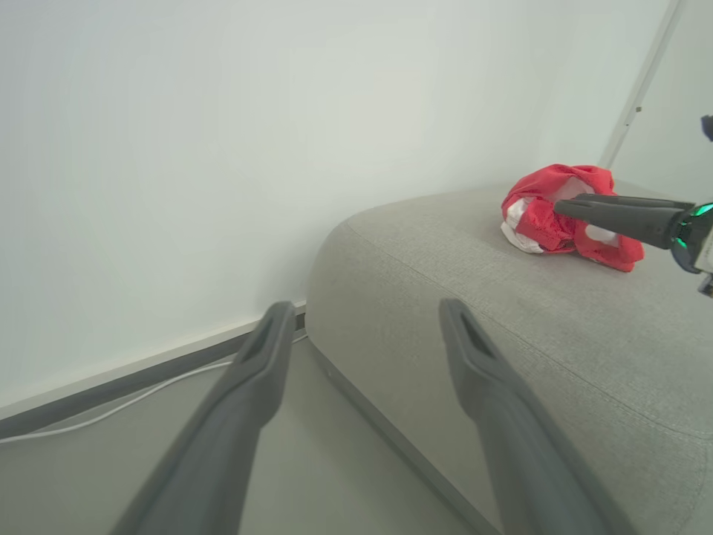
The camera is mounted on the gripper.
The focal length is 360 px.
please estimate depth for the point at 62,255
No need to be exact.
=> 49 centimeters
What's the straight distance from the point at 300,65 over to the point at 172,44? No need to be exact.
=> 18 centimeters
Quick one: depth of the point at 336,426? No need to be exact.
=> 64 centimeters
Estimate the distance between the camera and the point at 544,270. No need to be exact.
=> 45 centimeters
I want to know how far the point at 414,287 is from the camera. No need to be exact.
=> 46 centimeters
